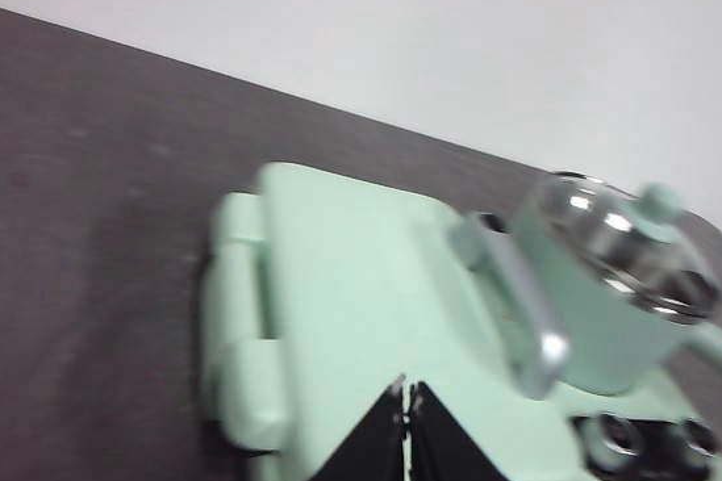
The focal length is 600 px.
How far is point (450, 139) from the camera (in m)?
0.842
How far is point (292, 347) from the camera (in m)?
0.298
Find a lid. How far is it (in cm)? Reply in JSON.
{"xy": [624, 233], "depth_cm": 42.3}
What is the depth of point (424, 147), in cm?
78.7
